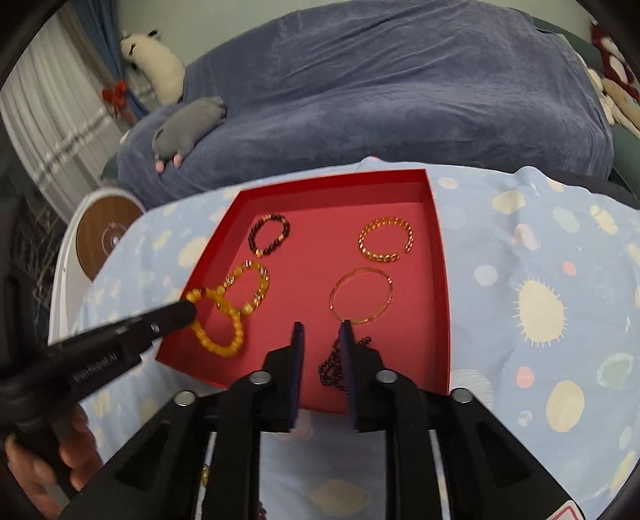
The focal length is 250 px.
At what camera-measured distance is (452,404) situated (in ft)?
0.205

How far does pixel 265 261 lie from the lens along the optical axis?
28.8cm

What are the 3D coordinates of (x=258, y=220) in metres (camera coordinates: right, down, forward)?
(-0.089, -0.070, 0.340)

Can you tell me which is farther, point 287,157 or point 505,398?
point 287,157

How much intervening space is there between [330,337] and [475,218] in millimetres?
208

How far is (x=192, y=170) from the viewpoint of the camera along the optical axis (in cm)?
88.2

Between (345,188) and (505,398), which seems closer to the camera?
(505,398)

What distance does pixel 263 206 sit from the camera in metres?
0.332

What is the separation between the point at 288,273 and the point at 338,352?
10.8 centimetres

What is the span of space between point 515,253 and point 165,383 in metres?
0.399

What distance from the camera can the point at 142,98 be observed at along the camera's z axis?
1102mm

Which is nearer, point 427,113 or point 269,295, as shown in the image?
point 269,295

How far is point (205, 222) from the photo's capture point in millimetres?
398

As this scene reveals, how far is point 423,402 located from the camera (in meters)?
0.065

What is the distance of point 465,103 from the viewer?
56.0 centimetres

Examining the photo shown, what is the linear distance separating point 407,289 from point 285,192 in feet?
0.634

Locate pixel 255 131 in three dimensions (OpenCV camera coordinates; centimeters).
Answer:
(-24.6, -51.1, 79.9)
